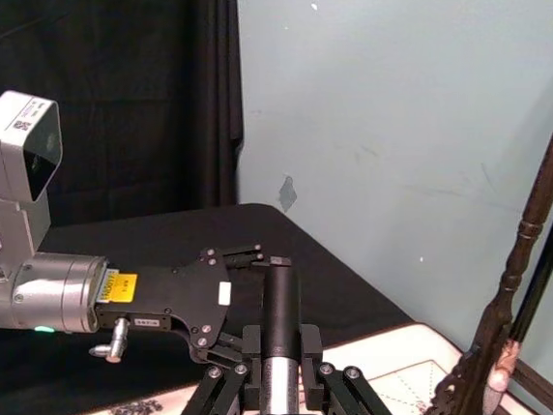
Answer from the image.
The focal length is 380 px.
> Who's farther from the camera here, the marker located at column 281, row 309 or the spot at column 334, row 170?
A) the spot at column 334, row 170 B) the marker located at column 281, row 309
A
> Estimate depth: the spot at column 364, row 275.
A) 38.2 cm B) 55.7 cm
B
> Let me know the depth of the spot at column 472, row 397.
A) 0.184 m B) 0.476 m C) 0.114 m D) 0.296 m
D
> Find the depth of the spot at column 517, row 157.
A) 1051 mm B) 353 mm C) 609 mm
B
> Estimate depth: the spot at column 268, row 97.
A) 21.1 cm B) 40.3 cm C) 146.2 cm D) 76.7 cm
D
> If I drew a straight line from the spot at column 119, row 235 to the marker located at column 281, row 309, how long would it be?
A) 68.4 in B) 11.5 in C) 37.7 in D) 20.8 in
D
